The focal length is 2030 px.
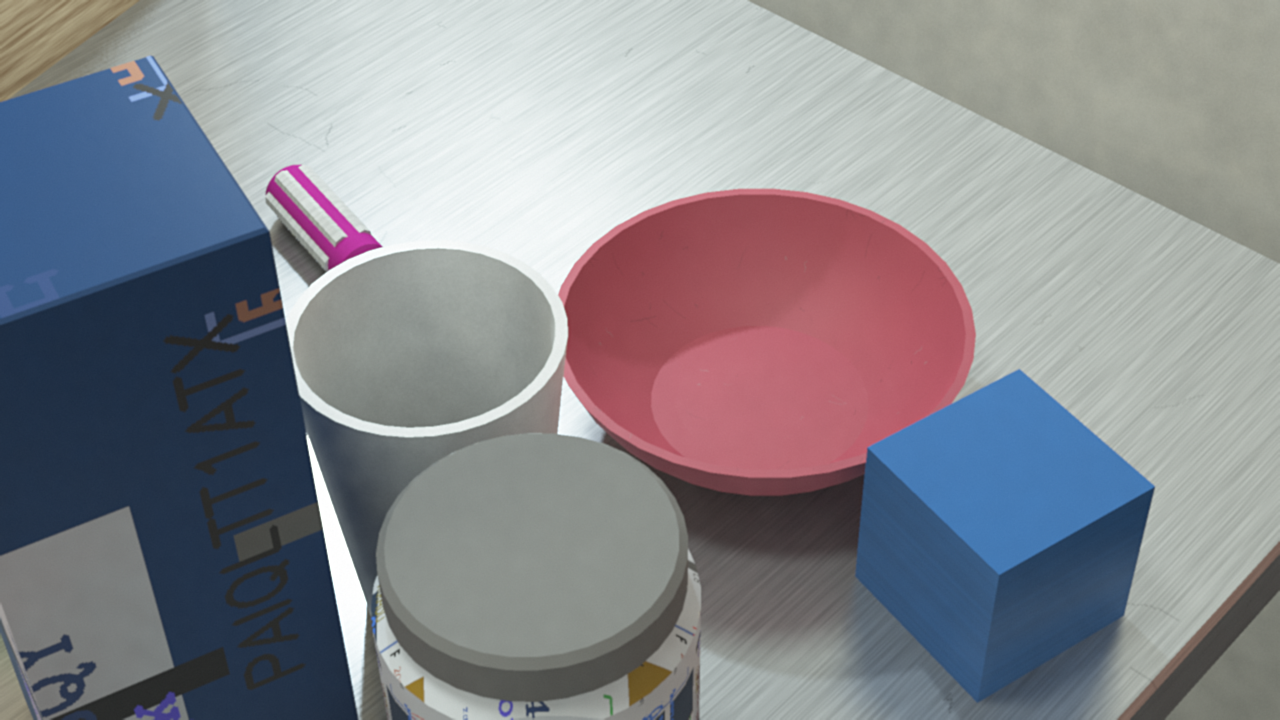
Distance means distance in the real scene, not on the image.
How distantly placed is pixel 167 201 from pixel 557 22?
391 millimetres

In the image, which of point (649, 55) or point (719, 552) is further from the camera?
point (649, 55)

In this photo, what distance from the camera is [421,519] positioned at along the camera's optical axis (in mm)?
457

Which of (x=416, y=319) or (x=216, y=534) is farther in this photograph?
(x=416, y=319)

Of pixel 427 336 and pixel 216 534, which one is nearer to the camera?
pixel 216 534

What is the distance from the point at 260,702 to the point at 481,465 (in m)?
0.085

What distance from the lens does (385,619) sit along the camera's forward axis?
45.8 cm

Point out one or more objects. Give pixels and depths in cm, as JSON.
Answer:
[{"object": "jar", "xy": [537, 588], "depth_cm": 44.2}, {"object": "cube", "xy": [1000, 532], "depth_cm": 52.3}]

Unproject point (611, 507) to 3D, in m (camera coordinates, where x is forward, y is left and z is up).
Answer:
(0.459, 0.006, -0.033)

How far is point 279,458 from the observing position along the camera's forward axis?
44.5 cm

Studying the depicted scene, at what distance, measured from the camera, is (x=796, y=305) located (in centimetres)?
65.2

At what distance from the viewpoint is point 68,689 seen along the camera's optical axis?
457 mm

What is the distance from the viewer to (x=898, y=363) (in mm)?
628

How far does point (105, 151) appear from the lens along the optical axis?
1.386 feet

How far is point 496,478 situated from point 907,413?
7.18 inches

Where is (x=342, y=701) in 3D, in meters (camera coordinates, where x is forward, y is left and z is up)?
(0.510, 0.075, -0.086)

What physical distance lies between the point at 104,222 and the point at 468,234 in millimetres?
292

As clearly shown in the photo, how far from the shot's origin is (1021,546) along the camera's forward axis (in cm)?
51.9
